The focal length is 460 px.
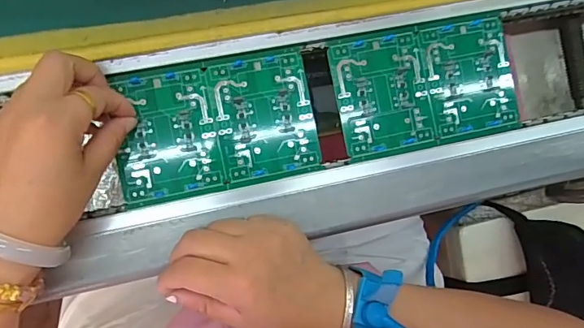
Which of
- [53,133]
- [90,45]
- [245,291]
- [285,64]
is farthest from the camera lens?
[285,64]

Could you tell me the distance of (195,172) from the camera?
33.5cm

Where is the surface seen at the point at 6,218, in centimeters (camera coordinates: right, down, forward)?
(-15.2, 2.9, 24.6)

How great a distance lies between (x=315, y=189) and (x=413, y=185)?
7.5 centimetres

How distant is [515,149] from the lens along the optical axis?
362mm

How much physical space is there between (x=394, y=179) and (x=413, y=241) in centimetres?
19.9

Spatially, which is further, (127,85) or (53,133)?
(127,85)

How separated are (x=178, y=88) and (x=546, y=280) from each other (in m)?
0.484

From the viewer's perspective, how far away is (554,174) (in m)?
0.363

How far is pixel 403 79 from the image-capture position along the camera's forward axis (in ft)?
1.174

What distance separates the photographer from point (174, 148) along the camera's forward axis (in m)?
0.332

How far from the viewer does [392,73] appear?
0.357m

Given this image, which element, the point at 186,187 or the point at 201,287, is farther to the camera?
the point at 186,187

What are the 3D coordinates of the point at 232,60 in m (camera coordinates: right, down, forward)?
(-0.044, -0.076, 0.337)

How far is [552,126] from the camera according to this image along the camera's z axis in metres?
0.374

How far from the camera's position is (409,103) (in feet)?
1.174

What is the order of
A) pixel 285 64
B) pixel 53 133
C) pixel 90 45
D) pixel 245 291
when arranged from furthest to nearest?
1. pixel 285 64
2. pixel 90 45
3. pixel 245 291
4. pixel 53 133

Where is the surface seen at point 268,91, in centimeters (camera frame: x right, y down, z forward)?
(-1.8, -5.4, 34.2)

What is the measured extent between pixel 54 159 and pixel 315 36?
197mm

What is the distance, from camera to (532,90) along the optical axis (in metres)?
0.491

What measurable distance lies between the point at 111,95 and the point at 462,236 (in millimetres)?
463

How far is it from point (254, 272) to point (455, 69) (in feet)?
0.730

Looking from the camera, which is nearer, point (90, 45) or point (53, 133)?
point (53, 133)
